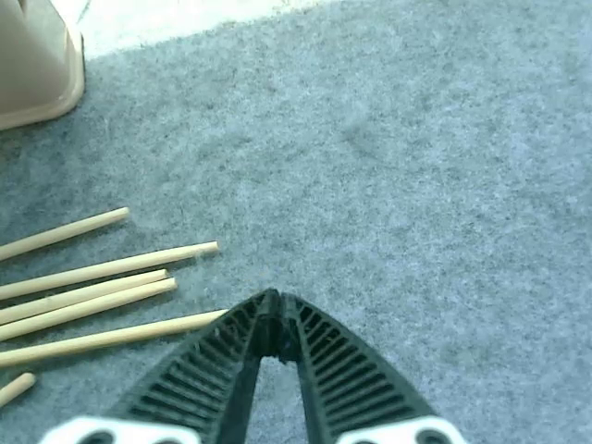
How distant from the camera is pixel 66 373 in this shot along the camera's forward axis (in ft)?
0.523

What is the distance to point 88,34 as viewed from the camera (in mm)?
236

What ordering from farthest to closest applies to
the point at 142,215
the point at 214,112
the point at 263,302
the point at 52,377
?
1. the point at 214,112
2. the point at 142,215
3. the point at 52,377
4. the point at 263,302

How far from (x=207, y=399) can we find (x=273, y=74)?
0.575 feet

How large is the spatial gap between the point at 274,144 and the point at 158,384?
135 mm

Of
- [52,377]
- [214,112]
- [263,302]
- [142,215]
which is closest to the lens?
[263,302]

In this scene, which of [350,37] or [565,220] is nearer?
[565,220]

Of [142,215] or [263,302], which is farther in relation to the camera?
[142,215]

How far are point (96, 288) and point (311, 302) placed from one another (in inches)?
3.42

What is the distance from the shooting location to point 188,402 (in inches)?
3.25

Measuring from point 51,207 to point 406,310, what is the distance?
0.533 feet

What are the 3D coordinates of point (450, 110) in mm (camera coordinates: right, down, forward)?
(70, -54, 203)

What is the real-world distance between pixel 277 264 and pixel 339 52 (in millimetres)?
122

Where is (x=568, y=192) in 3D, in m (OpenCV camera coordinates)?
(0.114, -0.013, 0.182)

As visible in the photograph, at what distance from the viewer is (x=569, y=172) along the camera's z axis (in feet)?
0.609

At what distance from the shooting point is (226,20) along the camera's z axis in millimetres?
236

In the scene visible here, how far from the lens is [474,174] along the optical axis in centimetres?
18.8

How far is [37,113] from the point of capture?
208 millimetres

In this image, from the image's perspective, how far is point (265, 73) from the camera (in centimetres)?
21.8

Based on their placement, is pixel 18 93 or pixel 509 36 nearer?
pixel 18 93

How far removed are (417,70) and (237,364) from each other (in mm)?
179

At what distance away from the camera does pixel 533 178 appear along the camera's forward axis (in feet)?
0.608

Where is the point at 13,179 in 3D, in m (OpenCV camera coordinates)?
(-0.138, -0.020, 0.197)
